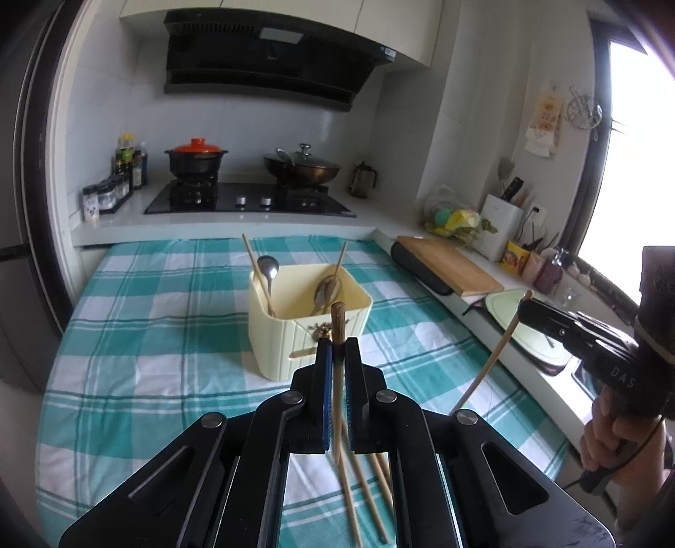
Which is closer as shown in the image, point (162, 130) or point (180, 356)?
point (180, 356)

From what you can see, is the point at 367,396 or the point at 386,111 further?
the point at 386,111

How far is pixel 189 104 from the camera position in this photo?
832mm

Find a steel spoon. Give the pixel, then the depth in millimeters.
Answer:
(267,267), 390 millimeters

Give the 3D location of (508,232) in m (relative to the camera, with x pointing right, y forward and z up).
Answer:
(0.673, 0.842, 0.183)

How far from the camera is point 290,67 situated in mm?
800

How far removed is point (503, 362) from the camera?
45.7cm

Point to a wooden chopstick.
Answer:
[337,358]

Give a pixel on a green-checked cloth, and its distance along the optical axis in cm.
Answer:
(147, 337), 34.9 cm

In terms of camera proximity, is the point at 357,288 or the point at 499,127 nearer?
the point at 357,288

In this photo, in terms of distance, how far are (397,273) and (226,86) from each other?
1009 millimetres

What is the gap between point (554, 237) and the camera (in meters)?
0.739

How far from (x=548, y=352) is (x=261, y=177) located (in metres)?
1.304

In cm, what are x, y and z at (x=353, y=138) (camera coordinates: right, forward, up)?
(9.7, 123.7, 74.5)

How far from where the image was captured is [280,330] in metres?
0.305

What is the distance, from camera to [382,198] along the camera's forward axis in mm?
1202

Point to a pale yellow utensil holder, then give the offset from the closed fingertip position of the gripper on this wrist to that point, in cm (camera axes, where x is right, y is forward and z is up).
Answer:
[304,332], offset (-3.9, 19.2, -3.3)

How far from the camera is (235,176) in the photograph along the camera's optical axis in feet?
3.645

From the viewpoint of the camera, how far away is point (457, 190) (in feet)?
3.234

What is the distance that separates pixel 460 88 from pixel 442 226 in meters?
0.624

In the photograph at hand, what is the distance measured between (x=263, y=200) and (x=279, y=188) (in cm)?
20.8
